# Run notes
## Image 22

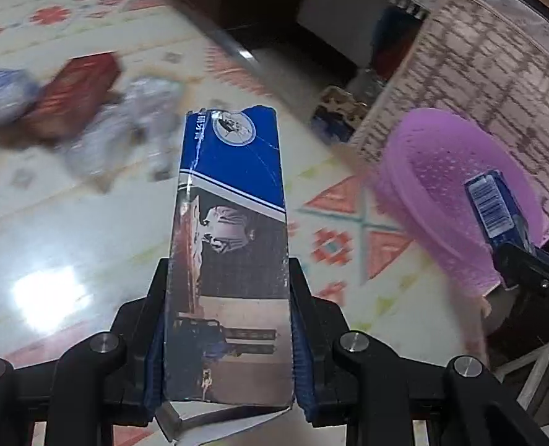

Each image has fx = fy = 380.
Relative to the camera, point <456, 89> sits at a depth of 57.3 centimeters.
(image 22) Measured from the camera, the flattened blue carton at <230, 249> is 10.1 centimeters away.
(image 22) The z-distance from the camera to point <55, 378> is 6.1 centimeters.
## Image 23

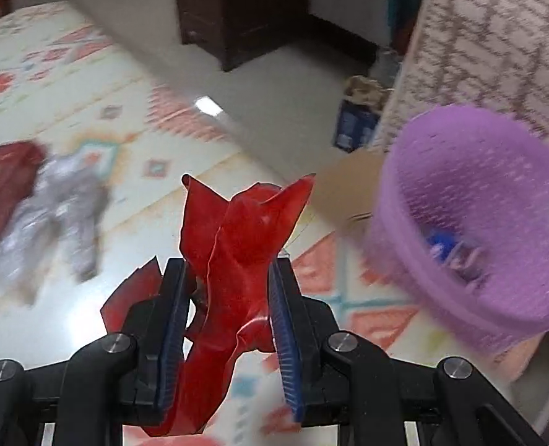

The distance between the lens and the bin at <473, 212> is 39.5 centimeters.
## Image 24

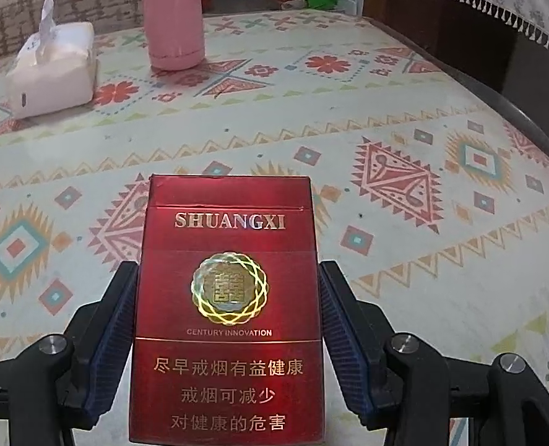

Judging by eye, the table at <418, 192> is 26.9 centimeters from the camera.
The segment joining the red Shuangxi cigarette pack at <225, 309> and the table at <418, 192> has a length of 20.6 centimeters.
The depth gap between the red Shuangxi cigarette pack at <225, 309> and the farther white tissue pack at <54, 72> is 20.0 centimeters.
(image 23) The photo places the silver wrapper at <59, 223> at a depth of 23.0 centimeters.
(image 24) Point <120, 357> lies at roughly 9.0 centimeters from the camera.
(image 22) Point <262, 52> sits 175.3 centimeters from the camera.
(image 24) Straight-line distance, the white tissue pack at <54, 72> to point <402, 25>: 153.5 centimeters.
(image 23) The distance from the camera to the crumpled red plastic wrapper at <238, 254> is 12.8 centimeters.
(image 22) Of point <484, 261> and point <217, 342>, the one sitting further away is point <484, 261>.
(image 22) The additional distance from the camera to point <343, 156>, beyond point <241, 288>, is 25.4 centimeters.
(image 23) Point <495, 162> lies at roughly 34.4 centimeters from the camera.
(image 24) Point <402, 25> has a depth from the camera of 142.6 centimeters.
